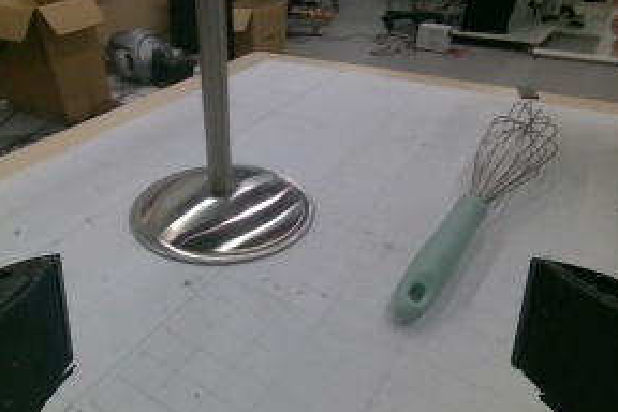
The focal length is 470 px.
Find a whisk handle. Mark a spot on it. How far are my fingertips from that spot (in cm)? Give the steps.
Where the fingertips would meet: pixel (286, 275), depth ~ 11.2 cm
Whisk handle: pixel (436, 262), depth ~ 28.2 cm
Forward = object depth - fingertip depth = 28.2 - 11.2 = 17.0 cm
Right of the fingertips ~ 10.7 cm
Down from the fingertips ~ 0.3 cm
Total distance = sqrt(forward**2 + right**2 + down**2) = sqrt(17.0**2 + 10.7**2 + 0.3**2) = 20.1 cm
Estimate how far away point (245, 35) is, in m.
2.491
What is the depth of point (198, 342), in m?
0.264
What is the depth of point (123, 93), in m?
2.351
